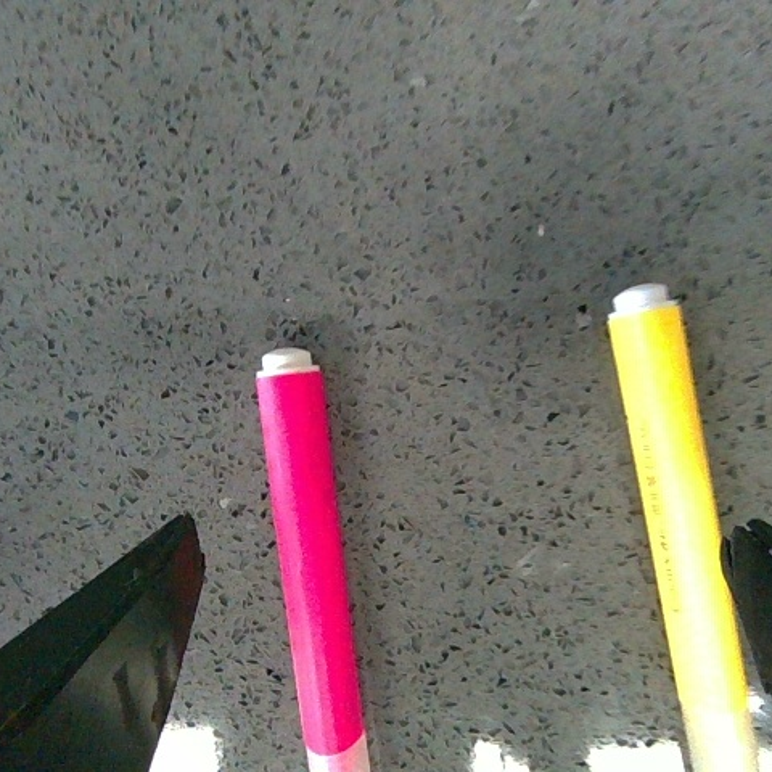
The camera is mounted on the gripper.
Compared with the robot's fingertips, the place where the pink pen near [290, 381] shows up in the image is higher.
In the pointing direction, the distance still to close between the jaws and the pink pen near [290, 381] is 5.4 centimeters.
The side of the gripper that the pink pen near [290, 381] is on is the left.
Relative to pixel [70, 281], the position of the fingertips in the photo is lower.
